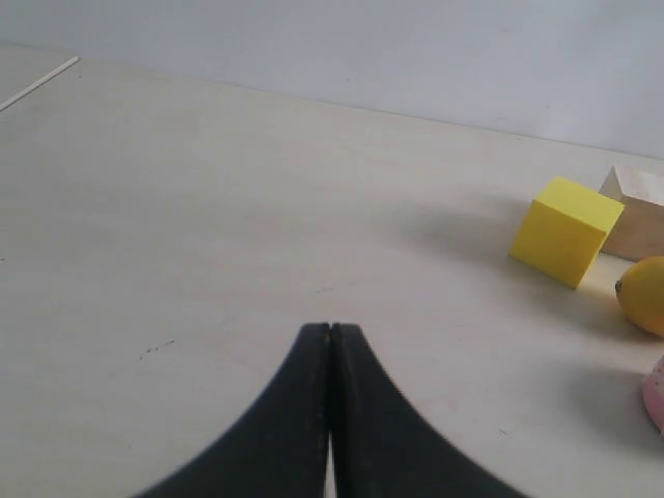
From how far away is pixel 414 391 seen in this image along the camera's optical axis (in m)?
0.313

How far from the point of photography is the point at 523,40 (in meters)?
0.600

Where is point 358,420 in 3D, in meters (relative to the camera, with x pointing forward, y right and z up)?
(0.077, 0.004, -0.029)

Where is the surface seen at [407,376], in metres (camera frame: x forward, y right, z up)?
(0.322, 0.048, -0.094)

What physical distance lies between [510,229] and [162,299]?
0.312 metres

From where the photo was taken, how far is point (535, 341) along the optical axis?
0.361 meters

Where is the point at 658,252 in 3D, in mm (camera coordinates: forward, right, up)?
(453, 288, -23)

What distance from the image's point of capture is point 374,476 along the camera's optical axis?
0.205ft

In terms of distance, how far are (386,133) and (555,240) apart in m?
0.265

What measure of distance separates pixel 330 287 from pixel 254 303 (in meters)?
0.059

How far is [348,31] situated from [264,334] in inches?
16.65

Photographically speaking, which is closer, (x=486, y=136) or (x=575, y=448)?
(x=575, y=448)

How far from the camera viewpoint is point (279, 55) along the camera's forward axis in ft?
2.120

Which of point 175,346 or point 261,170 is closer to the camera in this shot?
point 175,346

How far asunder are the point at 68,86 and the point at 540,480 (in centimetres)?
62.0

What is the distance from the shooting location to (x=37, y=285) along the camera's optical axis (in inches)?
13.93

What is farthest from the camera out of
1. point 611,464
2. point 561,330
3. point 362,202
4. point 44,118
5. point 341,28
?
point 341,28

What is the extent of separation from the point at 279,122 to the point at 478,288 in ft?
1.042

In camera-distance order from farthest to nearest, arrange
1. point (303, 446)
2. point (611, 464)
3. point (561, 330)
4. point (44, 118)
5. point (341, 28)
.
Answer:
point (341, 28) > point (44, 118) > point (561, 330) > point (611, 464) > point (303, 446)

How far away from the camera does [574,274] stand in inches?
16.13

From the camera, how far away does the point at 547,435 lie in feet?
0.979

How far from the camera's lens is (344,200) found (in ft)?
1.588

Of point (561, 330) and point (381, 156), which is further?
point (381, 156)
